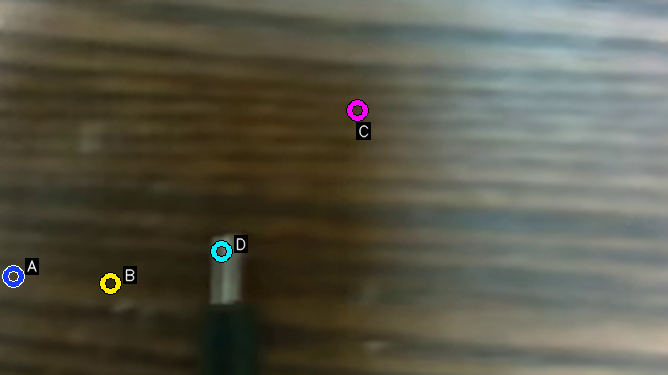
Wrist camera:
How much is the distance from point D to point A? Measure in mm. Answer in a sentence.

distance from point D to point A is roughly 25 millimetres

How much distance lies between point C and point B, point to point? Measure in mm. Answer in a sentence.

The vector from point C to point B has a length of 35 millimetres.

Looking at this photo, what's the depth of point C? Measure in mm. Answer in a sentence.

In camera coordinates, point C has a depth of 90 millimetres.

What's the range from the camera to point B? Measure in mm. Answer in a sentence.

The scene depth at point B is 90 millimetres.

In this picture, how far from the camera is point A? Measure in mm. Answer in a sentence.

The range from the camera to point A is 90 millimetres.

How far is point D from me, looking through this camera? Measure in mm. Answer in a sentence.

The distance between the lens and point D is 91 millimetres.

